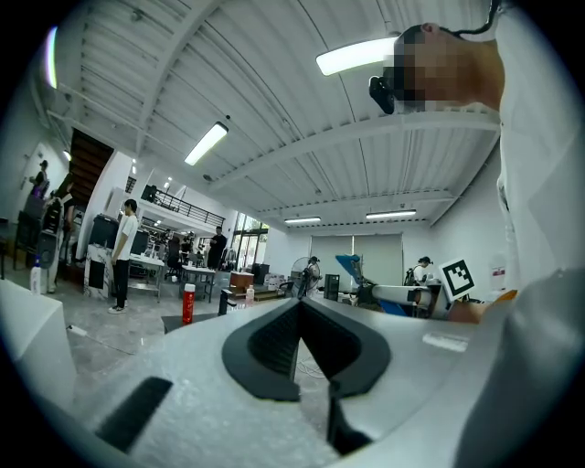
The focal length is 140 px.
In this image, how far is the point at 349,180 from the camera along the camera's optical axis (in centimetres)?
255.7

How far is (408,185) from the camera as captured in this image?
2.282m

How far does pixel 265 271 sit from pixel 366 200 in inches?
174.95

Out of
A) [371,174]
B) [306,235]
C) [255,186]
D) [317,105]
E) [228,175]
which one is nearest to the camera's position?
[317,105]

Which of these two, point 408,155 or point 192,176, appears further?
point 192,176

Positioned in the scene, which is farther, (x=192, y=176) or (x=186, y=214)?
(x=186, y=214)

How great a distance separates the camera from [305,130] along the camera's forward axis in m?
1.626

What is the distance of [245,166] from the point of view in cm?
240.3

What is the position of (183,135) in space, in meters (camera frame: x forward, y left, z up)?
(1.678, 1.902, 1.666)

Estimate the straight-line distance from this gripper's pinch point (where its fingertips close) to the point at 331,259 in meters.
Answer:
5.165

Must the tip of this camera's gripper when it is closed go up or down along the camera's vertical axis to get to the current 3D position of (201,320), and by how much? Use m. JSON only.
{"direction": "down", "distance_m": 0.494}

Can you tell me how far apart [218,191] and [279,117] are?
284.9 centimetres

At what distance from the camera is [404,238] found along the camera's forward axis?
3913 millimetres

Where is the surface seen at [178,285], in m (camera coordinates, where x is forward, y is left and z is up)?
(2.618, 2.780, -1.264)

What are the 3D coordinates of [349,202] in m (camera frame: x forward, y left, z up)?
(3.189, -1.335, 0.746)

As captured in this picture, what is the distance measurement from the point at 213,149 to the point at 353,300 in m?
4.954

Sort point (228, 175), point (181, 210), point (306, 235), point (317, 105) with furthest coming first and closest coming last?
point (181, 210) → point (306, 235) → point (228, 175) → point (317, 105)

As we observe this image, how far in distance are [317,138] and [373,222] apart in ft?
12.569

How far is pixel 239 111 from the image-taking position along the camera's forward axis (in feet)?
4.531

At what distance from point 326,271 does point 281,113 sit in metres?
4.841

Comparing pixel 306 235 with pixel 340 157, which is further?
pixel 306 235

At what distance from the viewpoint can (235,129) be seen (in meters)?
1.658

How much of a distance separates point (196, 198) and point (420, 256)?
10852 millimetres

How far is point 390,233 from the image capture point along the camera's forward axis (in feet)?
13.665

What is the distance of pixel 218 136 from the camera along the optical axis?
1.433 metres

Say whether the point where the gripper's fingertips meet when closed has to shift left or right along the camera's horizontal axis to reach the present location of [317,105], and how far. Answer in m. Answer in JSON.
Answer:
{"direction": "right", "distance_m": 0.258}

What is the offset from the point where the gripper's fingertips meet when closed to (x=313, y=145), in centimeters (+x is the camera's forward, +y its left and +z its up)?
(156.2, -23.9, 123.2)
